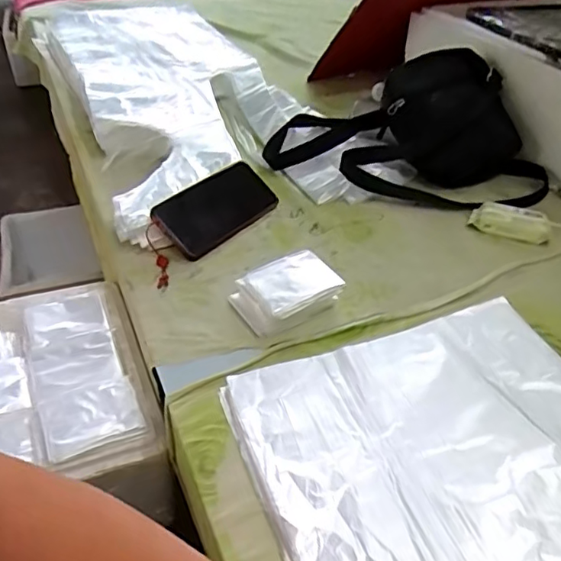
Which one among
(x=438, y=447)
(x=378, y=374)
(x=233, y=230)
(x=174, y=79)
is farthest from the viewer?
(x=174, y=79)

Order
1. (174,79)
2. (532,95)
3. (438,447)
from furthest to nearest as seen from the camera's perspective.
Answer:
(174,79) → (532,95) → (438,447)

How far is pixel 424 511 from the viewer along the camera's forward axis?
16.21 inches

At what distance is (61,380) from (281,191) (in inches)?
14.89

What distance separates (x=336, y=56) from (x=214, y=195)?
0.479 metres

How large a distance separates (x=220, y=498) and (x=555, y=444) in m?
0.271

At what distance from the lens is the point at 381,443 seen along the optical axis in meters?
0.457

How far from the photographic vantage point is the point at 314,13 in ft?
4.546

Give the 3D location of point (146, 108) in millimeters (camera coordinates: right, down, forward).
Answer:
(-212, -274, 895)

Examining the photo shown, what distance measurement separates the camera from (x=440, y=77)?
773 millimetres

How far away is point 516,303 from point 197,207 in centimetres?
38.1

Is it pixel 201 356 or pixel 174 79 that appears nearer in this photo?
pixel 201 356

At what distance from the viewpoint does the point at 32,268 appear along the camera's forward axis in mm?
1462

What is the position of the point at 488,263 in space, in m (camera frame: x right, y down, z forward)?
(0.237, -0.019, 0.642)

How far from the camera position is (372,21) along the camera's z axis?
36.53 inches

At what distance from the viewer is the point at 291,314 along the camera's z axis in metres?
0.556

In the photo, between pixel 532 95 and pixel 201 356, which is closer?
pixel 201 356

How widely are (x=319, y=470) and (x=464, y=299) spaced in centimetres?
26.3

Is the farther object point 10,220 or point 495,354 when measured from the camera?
point 10,220

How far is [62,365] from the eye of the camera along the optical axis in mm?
571

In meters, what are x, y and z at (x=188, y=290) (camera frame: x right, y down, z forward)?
(-0.100, 0.011, 0.610)

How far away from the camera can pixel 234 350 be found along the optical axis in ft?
1.759

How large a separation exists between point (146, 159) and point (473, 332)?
494mm
